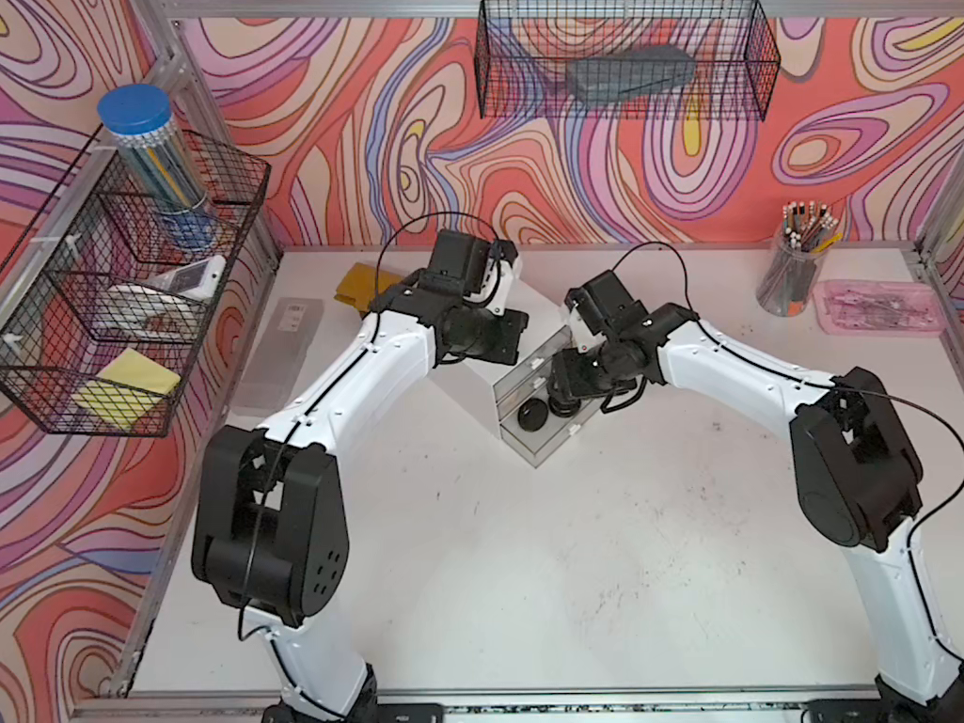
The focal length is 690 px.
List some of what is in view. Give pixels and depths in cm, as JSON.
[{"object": "blue lid pencil jar", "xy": [141, 119], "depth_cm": 71.1}, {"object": "white item in left basket", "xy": [199, 280], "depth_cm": 74.1}, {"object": "mesh pen holder cup", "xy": [789, 278], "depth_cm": 108.4}, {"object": "dark object in back basket", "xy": [651, 65], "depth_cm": 89.2}, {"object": "yellow sticky notes", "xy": [130, 386], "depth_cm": 63.9}, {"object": "clear plastic box", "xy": [295, 321], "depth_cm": 109.0}]
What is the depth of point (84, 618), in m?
0.785
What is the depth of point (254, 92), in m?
1.026
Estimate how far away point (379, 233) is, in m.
1.242
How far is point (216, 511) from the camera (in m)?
0.481
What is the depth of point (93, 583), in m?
0.805
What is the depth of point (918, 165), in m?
1.150
